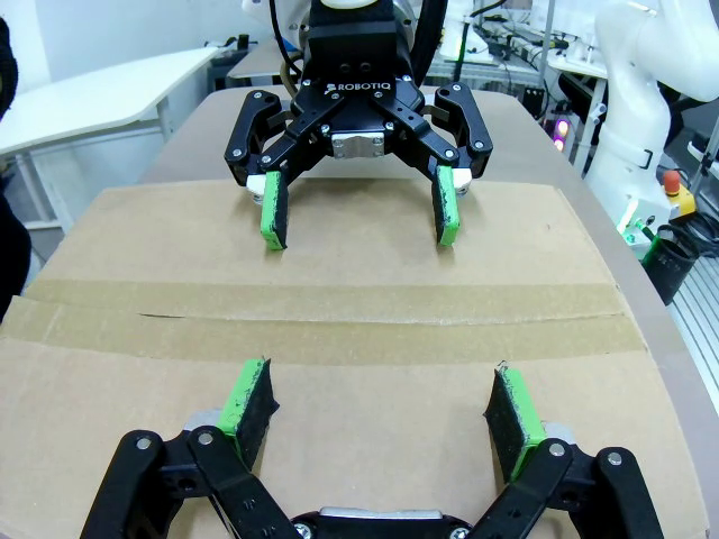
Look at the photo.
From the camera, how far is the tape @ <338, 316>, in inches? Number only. 7.2
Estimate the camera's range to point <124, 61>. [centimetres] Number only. 163.5
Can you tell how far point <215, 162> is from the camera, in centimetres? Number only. 50.5
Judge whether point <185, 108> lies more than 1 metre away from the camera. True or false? True.
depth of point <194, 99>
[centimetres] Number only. 230.1
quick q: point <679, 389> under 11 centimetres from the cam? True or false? False.
